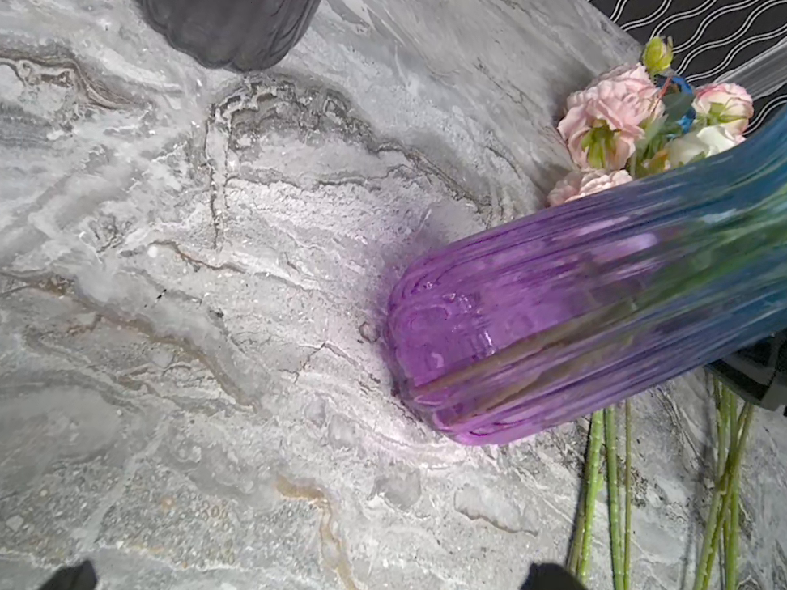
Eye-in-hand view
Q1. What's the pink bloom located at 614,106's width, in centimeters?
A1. 6.6 centimeters.

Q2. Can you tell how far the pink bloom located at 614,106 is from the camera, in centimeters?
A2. 47.6 centimeters.

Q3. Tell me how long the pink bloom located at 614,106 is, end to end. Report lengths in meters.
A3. 0.102 meters.

